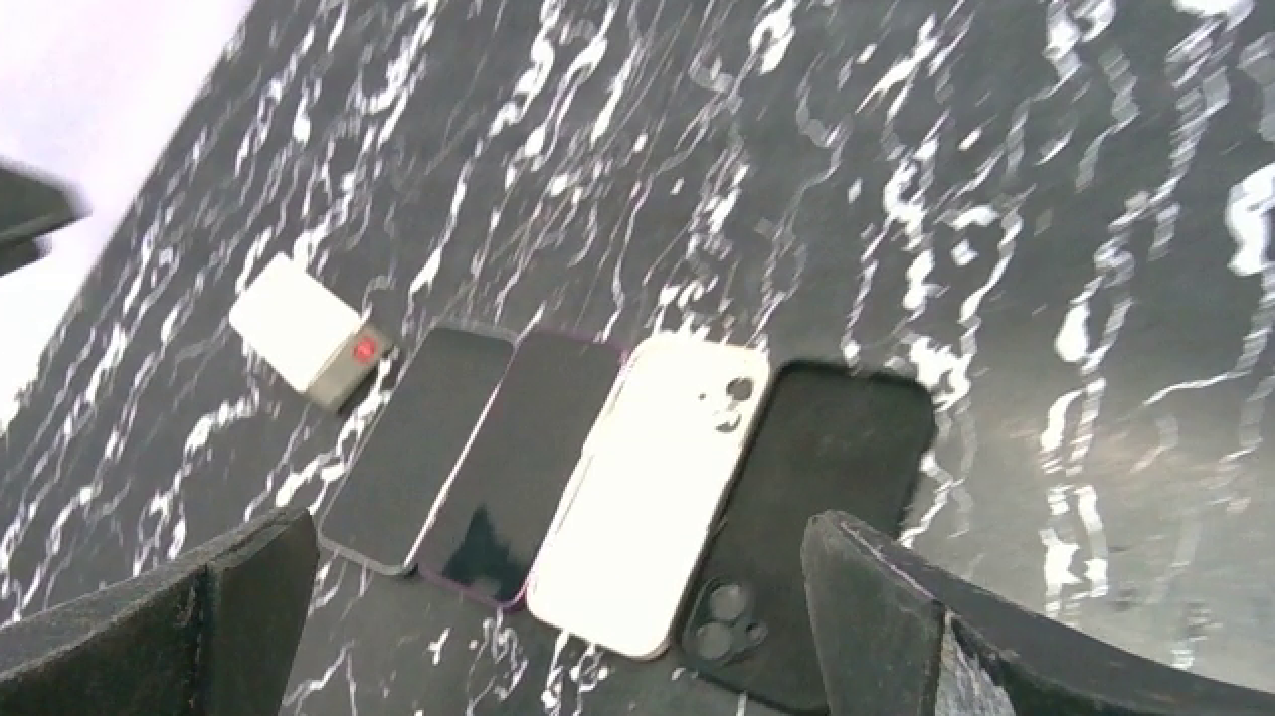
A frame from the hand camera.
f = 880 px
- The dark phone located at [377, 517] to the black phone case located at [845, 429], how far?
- 25.7 centimetres.
